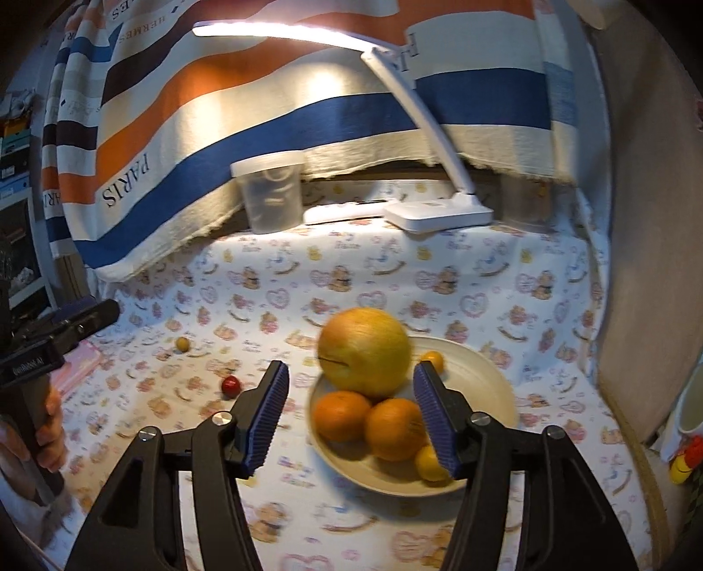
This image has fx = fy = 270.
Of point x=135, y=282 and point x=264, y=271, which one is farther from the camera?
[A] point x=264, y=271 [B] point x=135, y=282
B
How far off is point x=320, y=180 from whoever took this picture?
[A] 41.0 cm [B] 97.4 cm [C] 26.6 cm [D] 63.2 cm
A
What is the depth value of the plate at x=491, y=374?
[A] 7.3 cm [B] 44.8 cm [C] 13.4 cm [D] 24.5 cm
D
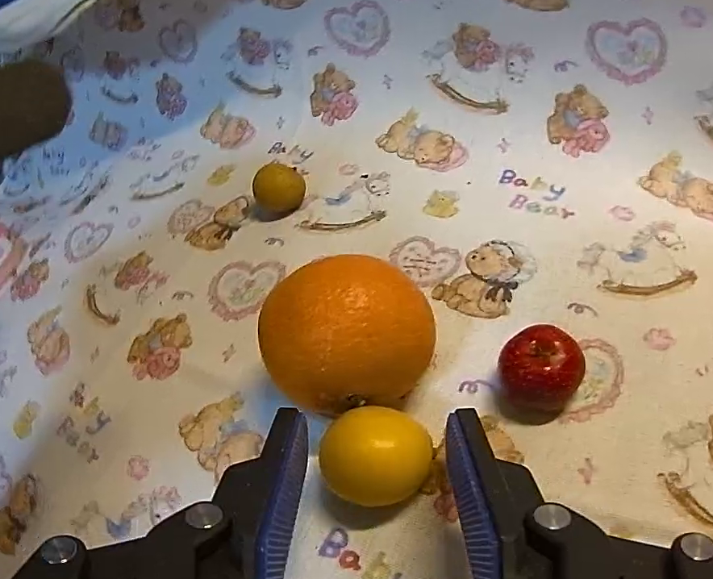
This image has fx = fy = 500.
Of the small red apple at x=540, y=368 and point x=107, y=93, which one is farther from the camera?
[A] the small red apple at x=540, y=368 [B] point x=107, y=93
B
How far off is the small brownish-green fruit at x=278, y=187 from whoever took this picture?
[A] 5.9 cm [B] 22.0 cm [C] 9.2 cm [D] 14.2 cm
B
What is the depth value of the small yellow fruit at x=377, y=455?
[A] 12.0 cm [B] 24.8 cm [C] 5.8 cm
A
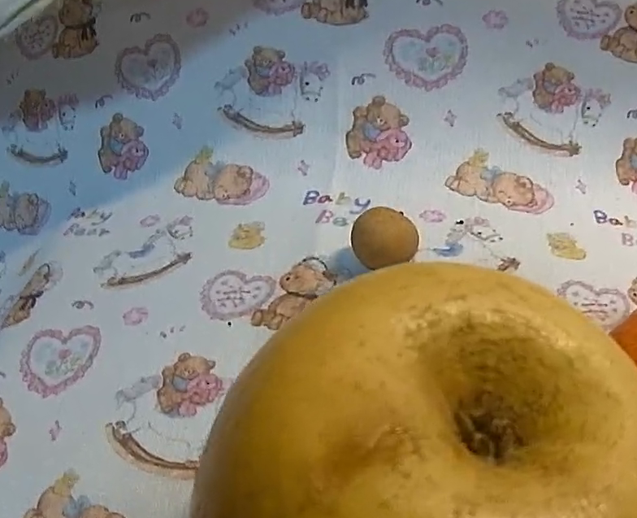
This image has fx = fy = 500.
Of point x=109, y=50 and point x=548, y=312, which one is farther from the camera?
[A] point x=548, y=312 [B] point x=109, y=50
B
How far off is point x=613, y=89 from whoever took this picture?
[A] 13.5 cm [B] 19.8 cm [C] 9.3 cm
B
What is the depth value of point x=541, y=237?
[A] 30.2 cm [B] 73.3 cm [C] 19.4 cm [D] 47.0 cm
C
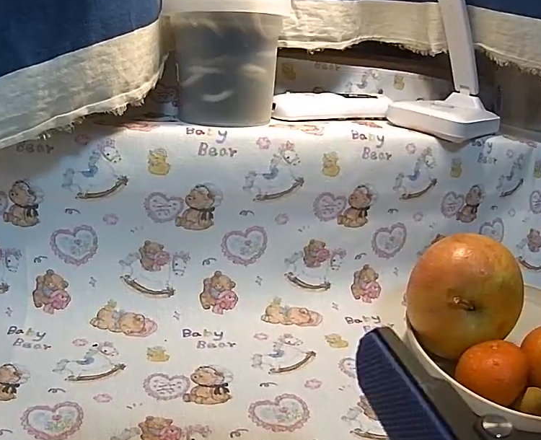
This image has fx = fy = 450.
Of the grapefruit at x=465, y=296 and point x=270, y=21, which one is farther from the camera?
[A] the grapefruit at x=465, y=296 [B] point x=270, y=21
B
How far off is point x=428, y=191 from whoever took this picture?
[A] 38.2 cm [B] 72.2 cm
A
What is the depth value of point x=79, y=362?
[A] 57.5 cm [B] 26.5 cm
B
